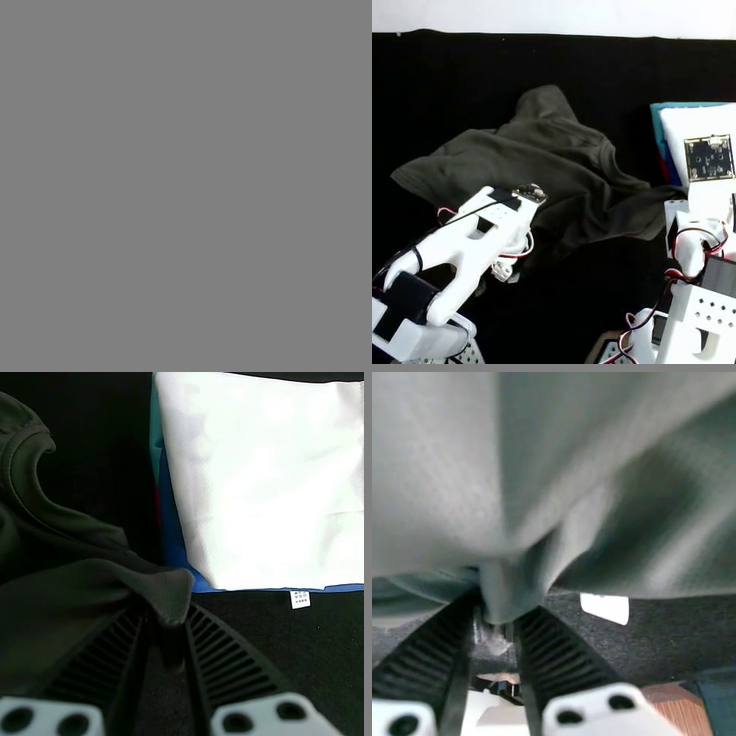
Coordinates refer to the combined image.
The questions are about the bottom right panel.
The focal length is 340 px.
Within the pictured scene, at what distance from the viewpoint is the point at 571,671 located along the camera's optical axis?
0.088 meters

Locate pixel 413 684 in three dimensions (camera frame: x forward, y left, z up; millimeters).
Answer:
(81, 33, -31)

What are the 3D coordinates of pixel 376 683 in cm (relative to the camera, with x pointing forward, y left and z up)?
(7.9, 4.2, -3.0)

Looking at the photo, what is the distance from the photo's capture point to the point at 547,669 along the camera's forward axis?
0.292ft

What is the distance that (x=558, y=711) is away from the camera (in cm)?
7.5

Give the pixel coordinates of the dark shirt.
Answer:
(518, 486)

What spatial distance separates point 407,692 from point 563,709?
0.036 metres

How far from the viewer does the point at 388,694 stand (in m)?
0.076

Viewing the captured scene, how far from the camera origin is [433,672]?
0.278 ft

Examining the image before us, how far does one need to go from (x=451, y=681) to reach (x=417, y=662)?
0.034ft

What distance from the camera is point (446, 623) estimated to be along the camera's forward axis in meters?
0.102

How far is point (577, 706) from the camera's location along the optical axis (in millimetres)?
76

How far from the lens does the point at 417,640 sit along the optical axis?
0.304ft

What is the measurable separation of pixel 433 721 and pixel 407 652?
0.078 feet
